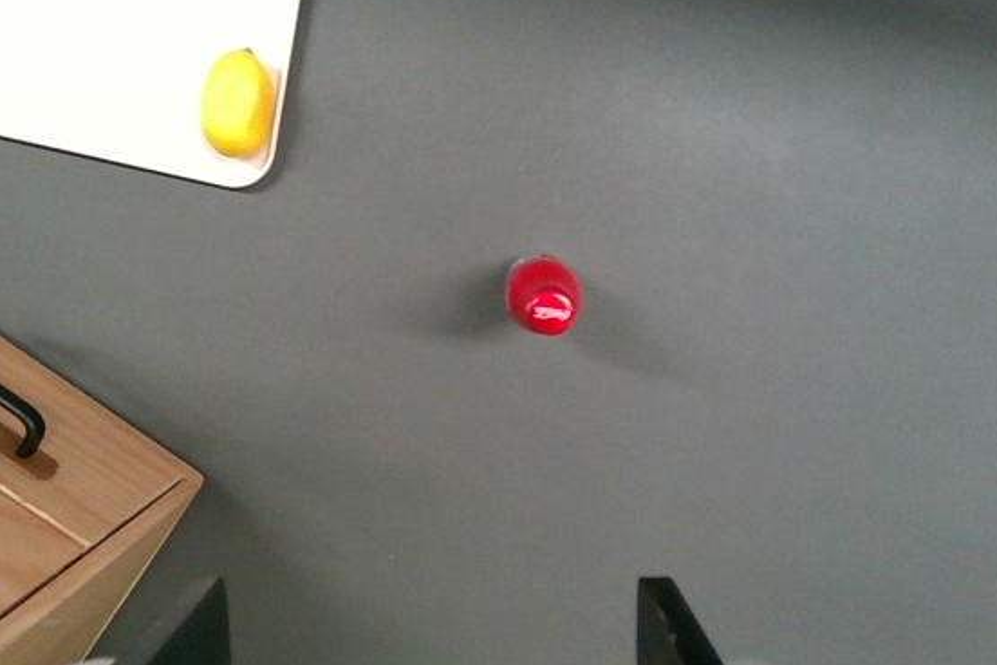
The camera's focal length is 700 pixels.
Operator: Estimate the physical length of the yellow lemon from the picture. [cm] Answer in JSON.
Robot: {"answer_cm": 7.9}
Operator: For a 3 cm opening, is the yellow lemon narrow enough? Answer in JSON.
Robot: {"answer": false}
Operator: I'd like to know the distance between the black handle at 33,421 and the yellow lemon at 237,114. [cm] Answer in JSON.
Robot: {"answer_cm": 27.1}
